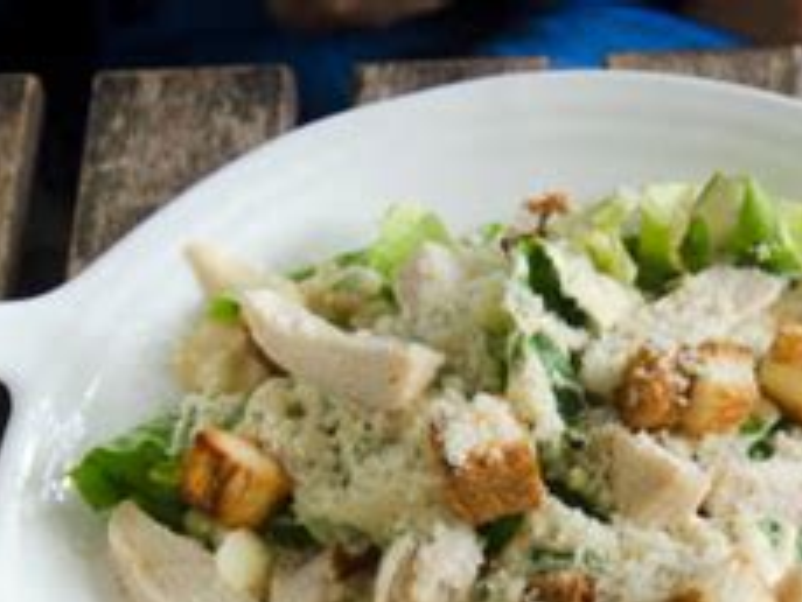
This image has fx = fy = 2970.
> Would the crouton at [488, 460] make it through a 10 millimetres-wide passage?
no
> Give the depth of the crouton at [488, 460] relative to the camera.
Roughly 0.74 metres.
